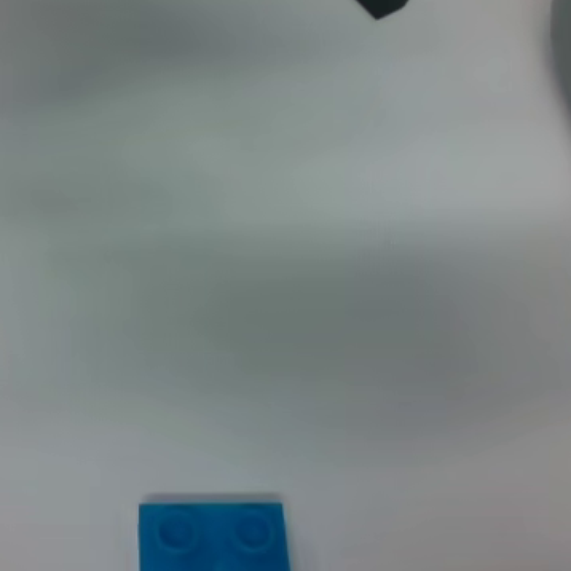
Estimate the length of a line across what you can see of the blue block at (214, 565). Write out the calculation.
Actual size ≈ 3.0 cm
Edges: (141, 565), (289, 565)
Size in pixels = 289 - 141 = 148 px
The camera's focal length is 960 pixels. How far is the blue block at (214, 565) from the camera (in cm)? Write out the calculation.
Distance from the camera = focal length × actual size / size in pixels = 960 × 3.0 / 148 = 19.5 cm
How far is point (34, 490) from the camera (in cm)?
21.9
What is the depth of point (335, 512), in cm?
21.5
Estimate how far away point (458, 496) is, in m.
0.218
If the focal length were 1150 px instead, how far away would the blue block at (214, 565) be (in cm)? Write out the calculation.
Distance from the camera = focal length × actual size / size in pixels = 1150 × 3.0 / 148 = 23.3 cm
